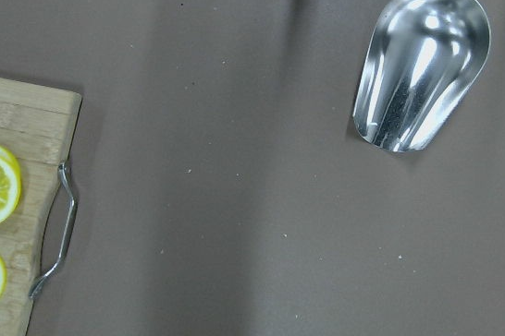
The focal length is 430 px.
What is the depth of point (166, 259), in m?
0.38
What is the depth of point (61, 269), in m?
0.37
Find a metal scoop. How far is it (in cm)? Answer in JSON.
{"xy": [427, 54], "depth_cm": 37.6}
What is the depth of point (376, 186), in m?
0.39
